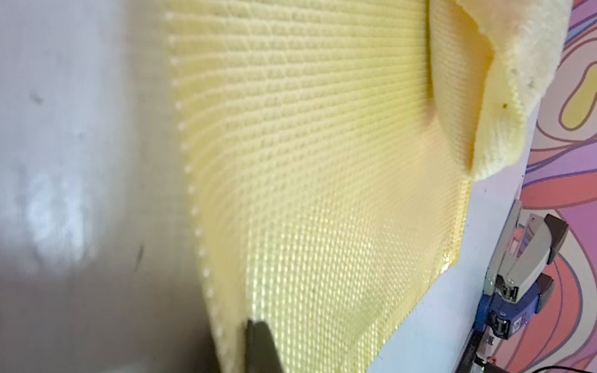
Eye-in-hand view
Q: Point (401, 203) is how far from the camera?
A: 16.8 centimetres
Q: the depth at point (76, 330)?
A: 6.4 centimetres
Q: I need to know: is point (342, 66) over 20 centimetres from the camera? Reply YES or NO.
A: NO
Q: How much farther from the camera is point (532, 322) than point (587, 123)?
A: 12.7 centimetres
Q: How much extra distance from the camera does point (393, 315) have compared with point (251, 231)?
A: 10.4 centimetres
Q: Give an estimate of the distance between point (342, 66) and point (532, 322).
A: 81.1 centimetres
